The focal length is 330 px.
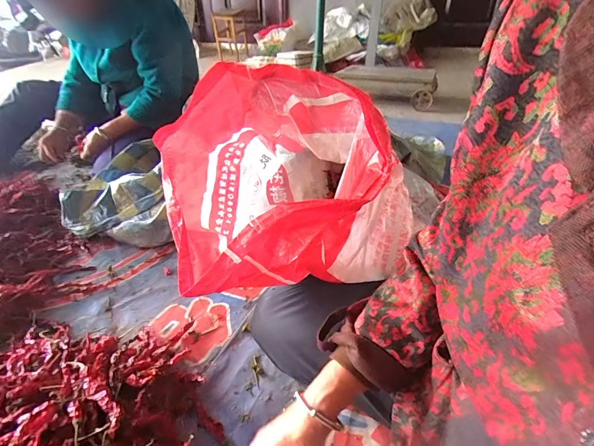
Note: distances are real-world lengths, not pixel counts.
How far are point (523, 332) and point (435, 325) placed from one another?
0.562 ft

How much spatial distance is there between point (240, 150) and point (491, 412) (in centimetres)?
55.4

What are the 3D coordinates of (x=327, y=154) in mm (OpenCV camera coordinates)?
(53, -119, 571)

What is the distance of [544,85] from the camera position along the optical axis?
188 mm

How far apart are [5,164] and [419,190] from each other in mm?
1579

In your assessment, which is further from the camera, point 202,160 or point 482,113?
point 202,160

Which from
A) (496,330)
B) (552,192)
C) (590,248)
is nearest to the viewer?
(590,248)

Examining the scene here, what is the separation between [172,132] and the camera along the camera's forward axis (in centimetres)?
52.2

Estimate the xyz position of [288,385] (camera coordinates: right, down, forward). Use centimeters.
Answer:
(-1.3, 25.2, 51.2)

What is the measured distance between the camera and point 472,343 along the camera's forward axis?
0.720 feet

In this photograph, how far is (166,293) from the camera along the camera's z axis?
677 millimetres

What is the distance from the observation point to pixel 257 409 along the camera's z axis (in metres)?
0.483

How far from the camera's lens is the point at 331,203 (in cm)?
44.0

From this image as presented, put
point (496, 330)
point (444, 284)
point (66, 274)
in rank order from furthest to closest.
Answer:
point (66, 274) > point (444, 284) > point (496, 330)

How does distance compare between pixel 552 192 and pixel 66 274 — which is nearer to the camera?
pixel 552 192

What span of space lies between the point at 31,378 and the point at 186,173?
34.8 cm

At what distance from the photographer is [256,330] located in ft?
1.736

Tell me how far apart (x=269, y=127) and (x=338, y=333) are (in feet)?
1.211

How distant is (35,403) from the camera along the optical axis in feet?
1.330

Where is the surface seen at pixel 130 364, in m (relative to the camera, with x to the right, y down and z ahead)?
(-0.238, 0.203, 0.472)

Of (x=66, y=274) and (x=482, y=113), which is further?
(x=66, y=274)

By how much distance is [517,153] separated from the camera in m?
0.204

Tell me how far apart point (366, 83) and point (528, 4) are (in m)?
1.800
